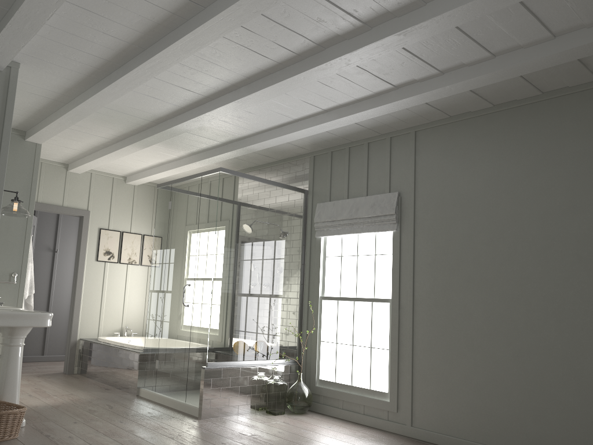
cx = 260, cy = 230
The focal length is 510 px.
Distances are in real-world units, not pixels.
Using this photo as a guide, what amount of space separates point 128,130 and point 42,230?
11.2ft

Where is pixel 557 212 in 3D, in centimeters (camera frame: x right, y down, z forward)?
(218, -13, 376)

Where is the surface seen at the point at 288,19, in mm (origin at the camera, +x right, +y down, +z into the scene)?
(172, -1283, 3121)

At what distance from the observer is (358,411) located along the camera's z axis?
4846mm

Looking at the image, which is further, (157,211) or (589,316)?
(157,211)

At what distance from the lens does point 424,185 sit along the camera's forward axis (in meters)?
4.63

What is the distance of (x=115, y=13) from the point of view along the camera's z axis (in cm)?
315

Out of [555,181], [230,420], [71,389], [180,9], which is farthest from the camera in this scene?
[71,389]

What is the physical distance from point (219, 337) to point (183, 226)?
4.11ft

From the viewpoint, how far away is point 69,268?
321 inches

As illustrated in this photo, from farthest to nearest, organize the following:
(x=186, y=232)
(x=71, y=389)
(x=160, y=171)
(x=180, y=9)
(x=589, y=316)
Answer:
(x=160, y=171), (x=71, y=389), (x=186, y=232), (x=589, y=316), (x=180, y=9)

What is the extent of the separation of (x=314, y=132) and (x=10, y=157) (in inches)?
128

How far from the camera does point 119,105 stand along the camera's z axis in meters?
4.67

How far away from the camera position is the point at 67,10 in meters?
3.14

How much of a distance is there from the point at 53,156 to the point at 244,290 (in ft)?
10.8

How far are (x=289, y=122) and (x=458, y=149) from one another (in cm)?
154

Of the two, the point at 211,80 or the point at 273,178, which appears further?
the point at 273,178

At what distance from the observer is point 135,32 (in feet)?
11.0

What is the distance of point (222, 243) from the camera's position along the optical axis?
16.3 feet

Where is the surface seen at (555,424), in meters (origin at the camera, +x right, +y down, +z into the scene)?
(2.07, 1.36, 3.59)

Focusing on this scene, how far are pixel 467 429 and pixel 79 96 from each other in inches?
168

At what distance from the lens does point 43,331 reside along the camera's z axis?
25.7ft

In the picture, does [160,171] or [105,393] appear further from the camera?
[160,171]
